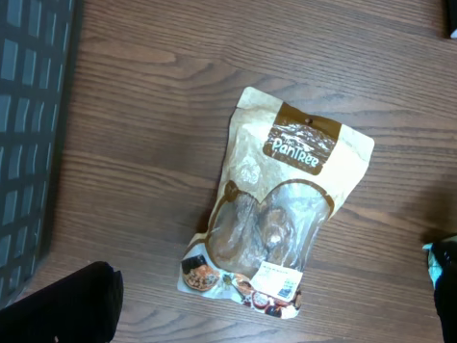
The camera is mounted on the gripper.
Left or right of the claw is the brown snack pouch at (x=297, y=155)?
Right.

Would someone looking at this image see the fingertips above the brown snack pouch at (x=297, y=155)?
No.

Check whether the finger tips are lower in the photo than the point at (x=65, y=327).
No.

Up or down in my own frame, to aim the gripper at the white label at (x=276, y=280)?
Down.

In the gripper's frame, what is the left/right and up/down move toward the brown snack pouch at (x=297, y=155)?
0.032 meters right, then 0.060 meters down.

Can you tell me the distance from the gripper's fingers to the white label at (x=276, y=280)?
0.247 meters.

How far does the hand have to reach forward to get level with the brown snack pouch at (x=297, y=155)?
0.235 meters.

